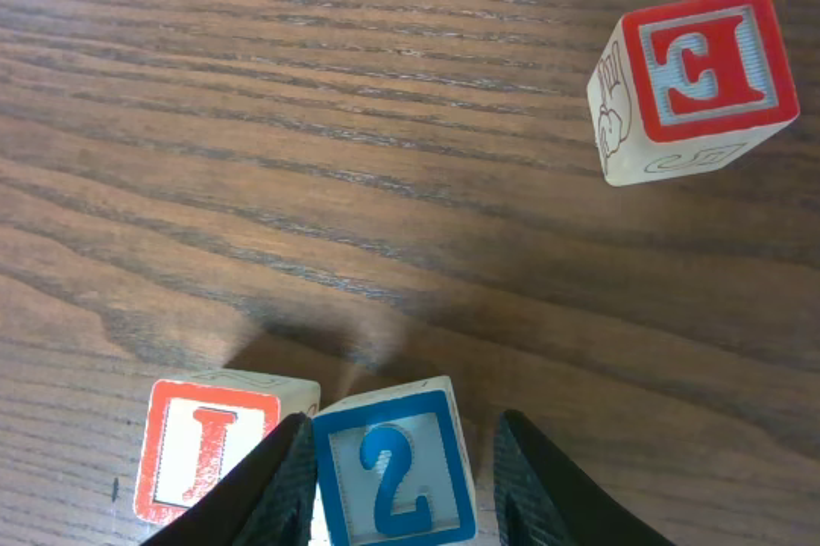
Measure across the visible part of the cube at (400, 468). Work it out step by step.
Actual size ≈ 2.8 cm
Edge pixels: (320, 485), (464, 456)
Apparent size = √((464 - 320)² + (485 - 456)²) = 147 px
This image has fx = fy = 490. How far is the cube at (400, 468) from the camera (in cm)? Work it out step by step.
Depth = focal length × actual size / apparent size = 490 × 2.8 / 147 = 9.3 cm
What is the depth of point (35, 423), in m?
0.142
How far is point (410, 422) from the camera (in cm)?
9.5
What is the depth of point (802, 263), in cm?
12.0
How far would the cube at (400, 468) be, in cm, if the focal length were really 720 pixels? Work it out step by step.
Depth = focal length × actual size / apparent size = 720 × 2.8 / 147 = 13.7 cm
